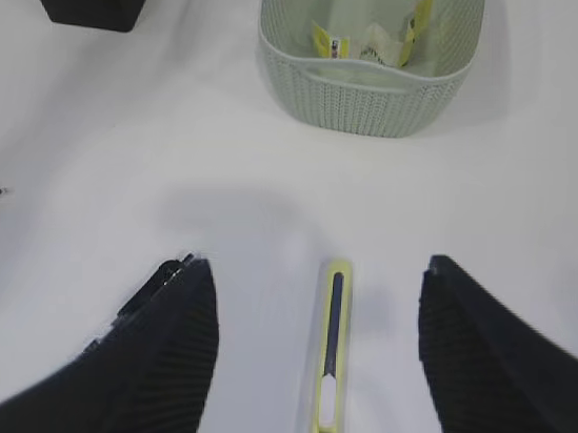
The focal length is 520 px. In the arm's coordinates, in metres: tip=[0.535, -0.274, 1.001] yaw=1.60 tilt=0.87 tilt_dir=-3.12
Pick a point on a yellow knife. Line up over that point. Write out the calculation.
Yellow knife: pixel (332, 343)
Where the gripper would land: (303, 359)
Error right in the picture ≈ 0.017 m
Error up in the picture ≈ 0.008 m
Picture right, in the arm's axes = (cos(yaw), sin(yaw)) = (cos(1.60), sin(1.60)) = (-0.029, 1.000)
Picture up, in the arm's axes = (-sin(yaw), cos(yaw)) = (-1.000, -0.029)
Move = error right × picture right + error up × picture up = 0.017 × (-0.029, 1.000) + 0.008 × (-1.000, -0.029) = (-0.008, 0.017) m
Goal = tip + move = (0.535, -0.274) + (-0.008, 0.017) = (0.527, -0.257) m
Distance to move = √((-0.008)² + 0.017²) = 0.019 m
Lined up before moving (within 0.02 m)? 0.019 < 0.02, so yes
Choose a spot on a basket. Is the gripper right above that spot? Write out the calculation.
Basket: pixel (372, 89)
Where the gripper would land: (303, 359)
Error right in the picture ≈ 0.044 m
Error up in the picture ≈ 0.160 m
Picture right, in the arm's axes = (cos(yaw), sin(yaw)) = (cos(1.60), sin(1.60)) = (-0.029, 1.000)
Picture up, in the arm's axes = (-sin(yaw), cos(yaw)) = (-1.000, -0.029)
Move = error right × picture right + error up × picture up = 0.044 × (-0.029, 1.000) + 0.160 × (-1.000, -0.029) = (-0.161, 0.039) m
Goal = tip + move = (0.535, -0.274) + (-0.161, 0.039) = (0.374, -0.235) m
Distance to move = √((-0.161)² + 0.039²) = 0.166 m
Lined up (within 0.02 m)? 0.166 ≥ 0.02, so no
